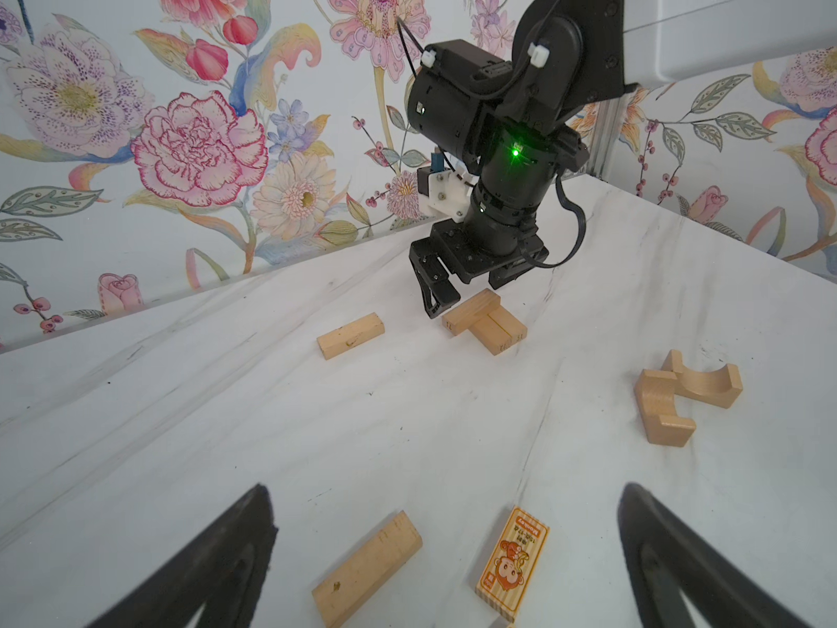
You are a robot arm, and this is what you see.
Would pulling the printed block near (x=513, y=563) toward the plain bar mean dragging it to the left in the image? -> yes
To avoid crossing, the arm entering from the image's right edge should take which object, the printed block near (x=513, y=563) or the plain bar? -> the printed block
